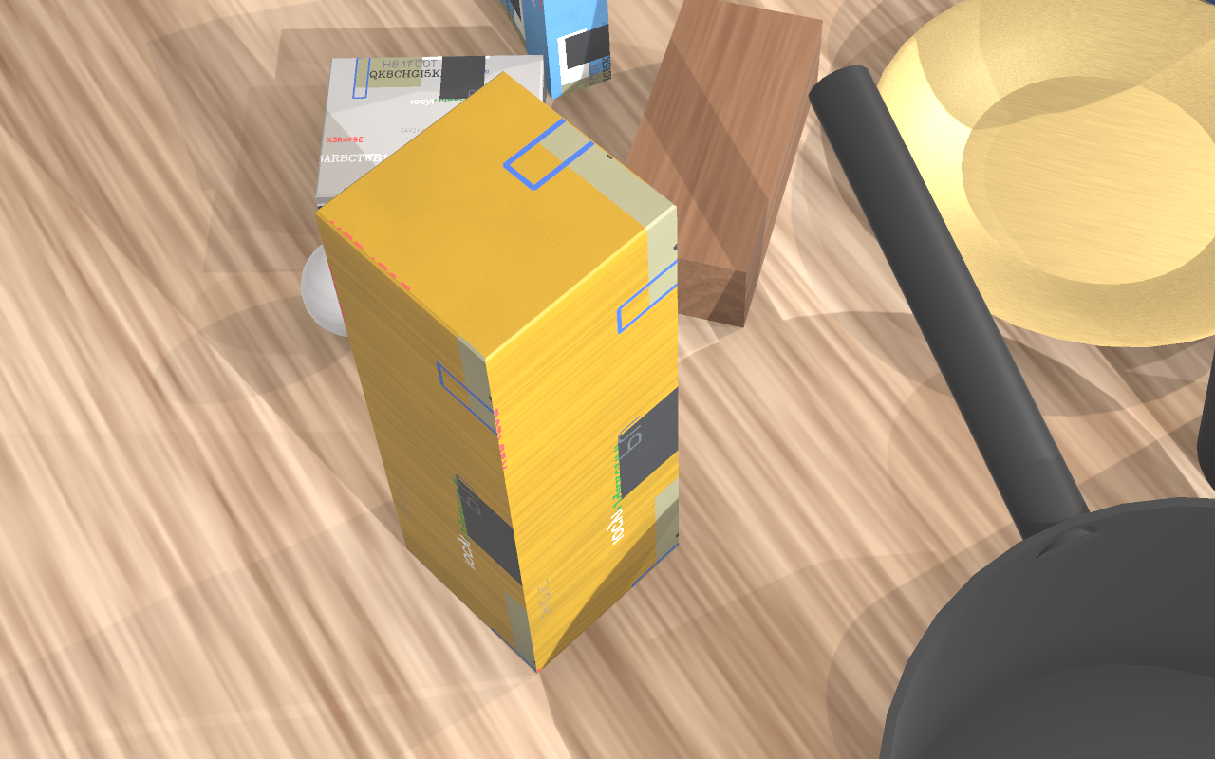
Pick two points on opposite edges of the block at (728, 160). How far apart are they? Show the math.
True size ≈ 6.2 cm
Opposite edges: (637, 133), (787, 178)
Size in the image = √((787 − 637)² + (178 − 133)²) = 157 px
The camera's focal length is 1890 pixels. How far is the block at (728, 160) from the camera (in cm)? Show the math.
Depth = focal length × true size / size in the image = 1890 × 6.2 / 157 = 74.6 cm
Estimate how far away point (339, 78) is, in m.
0.783
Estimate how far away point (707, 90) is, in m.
0.759
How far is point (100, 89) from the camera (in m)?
0.820
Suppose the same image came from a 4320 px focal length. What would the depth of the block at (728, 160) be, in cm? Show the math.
Depth = focal length × true size / size in the image = 4320 × 6.2 / 157 = 170.6 cm
